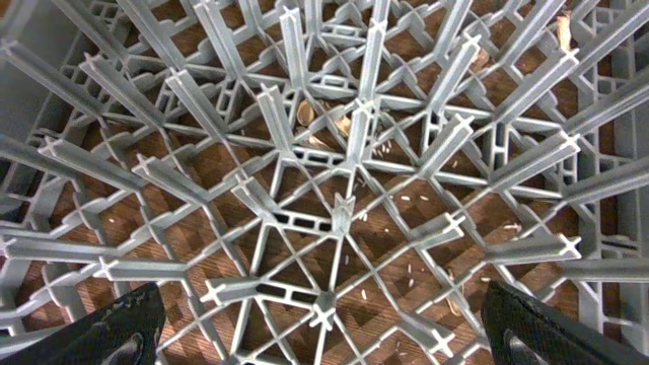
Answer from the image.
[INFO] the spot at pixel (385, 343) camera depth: 22.7 cm.
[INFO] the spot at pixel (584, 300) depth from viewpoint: 22.3 cm.
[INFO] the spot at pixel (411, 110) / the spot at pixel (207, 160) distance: 16.9 cm.
